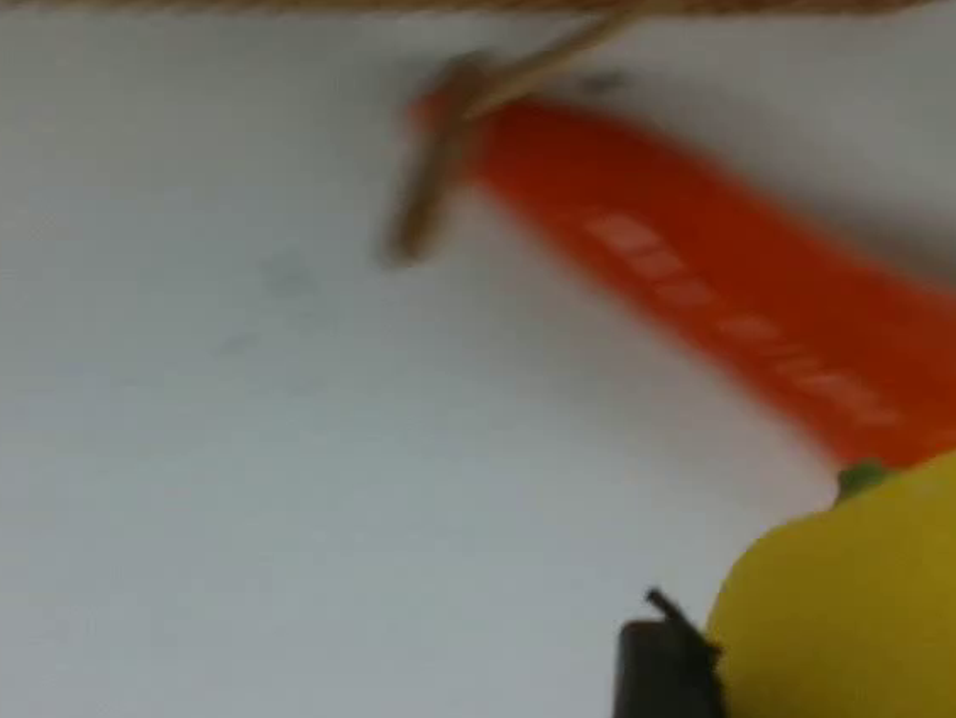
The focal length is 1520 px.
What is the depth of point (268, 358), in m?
0.253
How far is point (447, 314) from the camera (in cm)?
26.2
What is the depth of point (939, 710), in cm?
9.9
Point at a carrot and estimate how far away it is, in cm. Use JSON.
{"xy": [902, 371], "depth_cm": 23.6}
